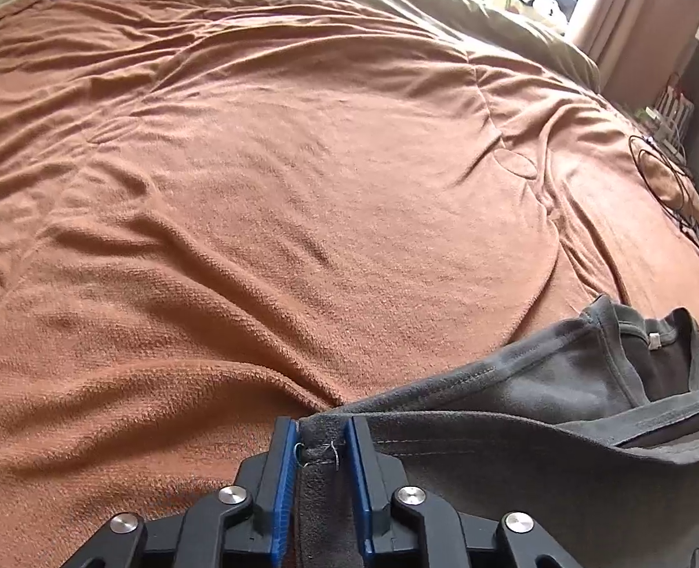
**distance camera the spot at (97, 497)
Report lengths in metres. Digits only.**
0.093

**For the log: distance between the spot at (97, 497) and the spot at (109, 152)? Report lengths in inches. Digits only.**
9.8

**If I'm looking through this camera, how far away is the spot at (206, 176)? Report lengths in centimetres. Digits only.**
22.0

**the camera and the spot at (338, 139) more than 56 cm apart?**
No

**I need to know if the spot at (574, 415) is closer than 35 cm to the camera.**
Yes

